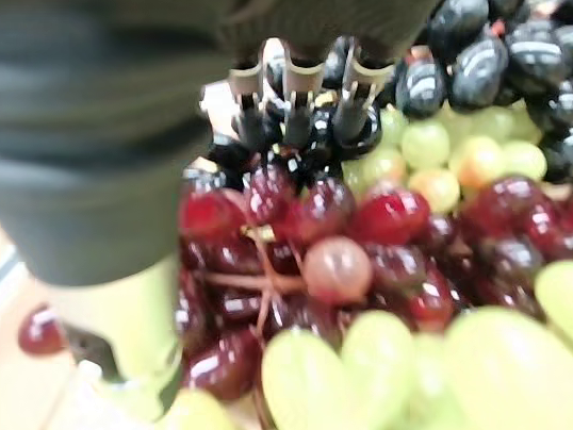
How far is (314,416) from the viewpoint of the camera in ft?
0.297

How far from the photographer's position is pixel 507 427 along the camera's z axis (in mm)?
78

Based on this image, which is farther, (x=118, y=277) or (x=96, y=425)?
(x=96, y=425)

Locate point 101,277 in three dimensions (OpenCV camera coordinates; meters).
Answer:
(-0.035, 0.012, 0.061)

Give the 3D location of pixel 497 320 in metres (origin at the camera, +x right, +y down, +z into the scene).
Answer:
(0.052, 0.026, 0.087)

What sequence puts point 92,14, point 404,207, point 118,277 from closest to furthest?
1. point 92,14
2. point 118,277
3. point 404,207

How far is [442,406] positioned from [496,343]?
0.094 ft

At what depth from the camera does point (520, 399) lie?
0.251ft

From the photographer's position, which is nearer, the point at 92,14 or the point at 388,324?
the point at 92,14

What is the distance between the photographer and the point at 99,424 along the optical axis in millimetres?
139

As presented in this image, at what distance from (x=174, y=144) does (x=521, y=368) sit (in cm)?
8.8

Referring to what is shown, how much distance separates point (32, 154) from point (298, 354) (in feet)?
0.269

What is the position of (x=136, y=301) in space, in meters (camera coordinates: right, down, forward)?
(-0.031, 0.018, 0.067)

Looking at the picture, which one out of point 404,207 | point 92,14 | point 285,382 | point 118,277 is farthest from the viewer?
point 404,207

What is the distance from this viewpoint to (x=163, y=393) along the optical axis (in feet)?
0.269

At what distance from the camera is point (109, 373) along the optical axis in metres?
0.072

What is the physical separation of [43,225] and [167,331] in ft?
0.122

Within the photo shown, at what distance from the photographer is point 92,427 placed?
0.139 m

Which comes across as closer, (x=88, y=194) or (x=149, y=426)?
(x=88, y=194)

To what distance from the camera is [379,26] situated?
8.0 cm

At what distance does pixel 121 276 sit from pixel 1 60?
0.039 metres

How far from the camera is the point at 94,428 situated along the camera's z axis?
139 millimetres

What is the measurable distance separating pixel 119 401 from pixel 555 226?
6.11 inches
